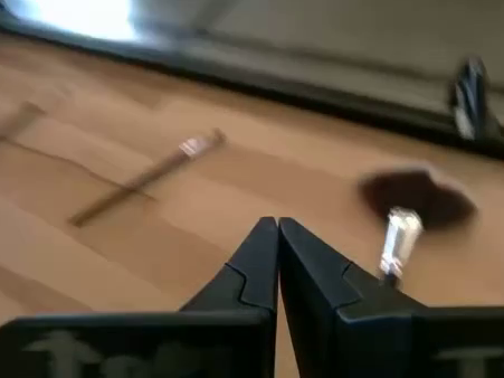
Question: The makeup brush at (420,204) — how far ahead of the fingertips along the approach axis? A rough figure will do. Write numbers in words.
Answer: twelve centimetres

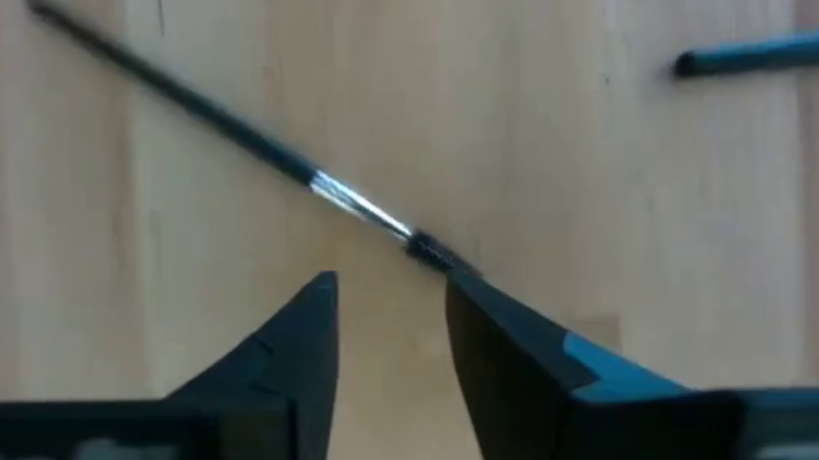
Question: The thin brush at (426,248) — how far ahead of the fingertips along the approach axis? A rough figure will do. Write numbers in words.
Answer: two centimetres

